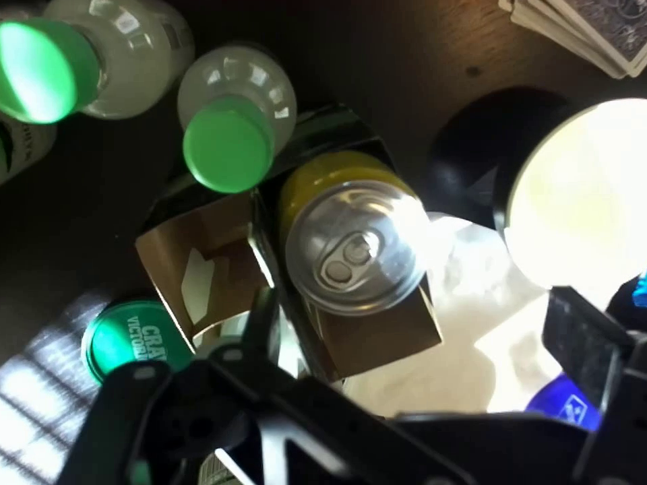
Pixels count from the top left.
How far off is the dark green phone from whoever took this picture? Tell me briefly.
I don't see any dark green phone in this image.
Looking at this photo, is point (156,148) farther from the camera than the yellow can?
yes
